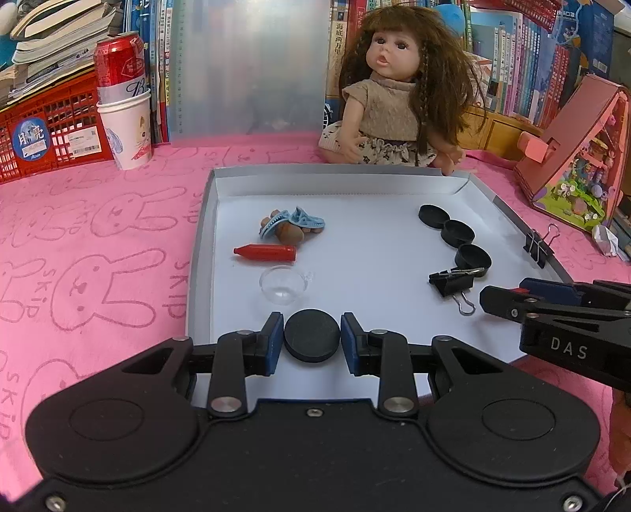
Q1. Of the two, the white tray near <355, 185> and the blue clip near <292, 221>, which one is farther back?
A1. The white tray is further away.

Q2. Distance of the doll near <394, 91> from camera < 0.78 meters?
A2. yes

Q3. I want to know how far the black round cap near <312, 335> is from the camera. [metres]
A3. The camera is 0.163 meters from the black round cap near <312, 335>.

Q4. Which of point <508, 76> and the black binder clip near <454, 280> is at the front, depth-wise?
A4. Pretty sure it's the black binder clip near <454, 280>.

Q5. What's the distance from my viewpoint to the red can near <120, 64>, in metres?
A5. 0.232 meters from the camera.

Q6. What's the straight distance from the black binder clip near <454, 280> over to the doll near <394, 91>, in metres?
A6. Straight line: 0.245 meters.

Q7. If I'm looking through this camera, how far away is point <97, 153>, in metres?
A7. Around 0.345 meters.

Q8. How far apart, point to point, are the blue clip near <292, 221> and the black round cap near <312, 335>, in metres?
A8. Somewhere around 0.099 meters.

